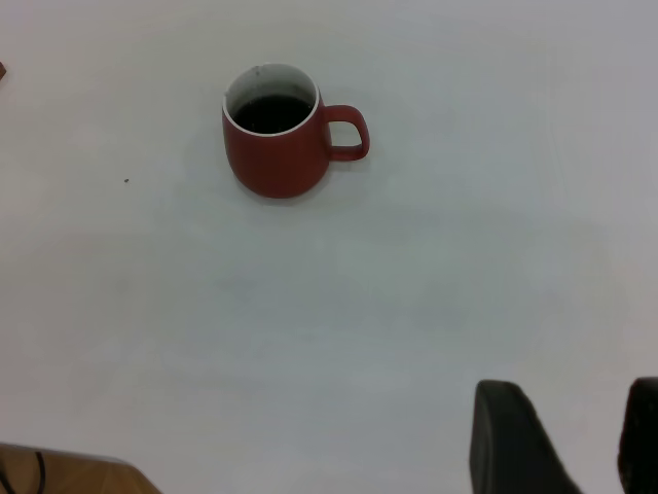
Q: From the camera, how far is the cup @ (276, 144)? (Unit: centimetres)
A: 50.5
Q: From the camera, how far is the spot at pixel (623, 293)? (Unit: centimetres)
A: 53.1
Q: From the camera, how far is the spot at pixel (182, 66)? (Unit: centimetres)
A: 67.2
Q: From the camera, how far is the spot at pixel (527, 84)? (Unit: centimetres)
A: 65.3
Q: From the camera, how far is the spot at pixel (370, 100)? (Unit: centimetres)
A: 64.5
